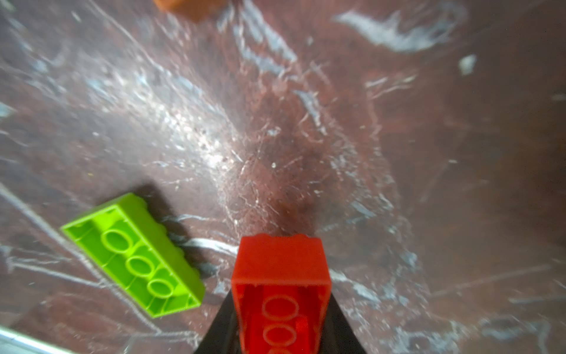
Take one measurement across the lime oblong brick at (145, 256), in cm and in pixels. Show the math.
True span ~ 6.7 cm
Edge pixels: (95, 208), (198, 306)
Apparent span = sqrt((198 - 95)**2 + (306 - 208)**2) = 142 px
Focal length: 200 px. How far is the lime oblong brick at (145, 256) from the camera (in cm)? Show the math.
Distance = focal length * true span / apparent span = 200 * 6.7 / 142 = 9.4 cm
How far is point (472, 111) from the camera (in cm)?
7.4
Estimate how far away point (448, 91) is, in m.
0.072
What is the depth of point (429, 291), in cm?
11.7
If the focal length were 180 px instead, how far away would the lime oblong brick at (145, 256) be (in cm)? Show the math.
Distance = focal length * true span / apparent span = 180 * 6.7 / 142 = 8.5 cm
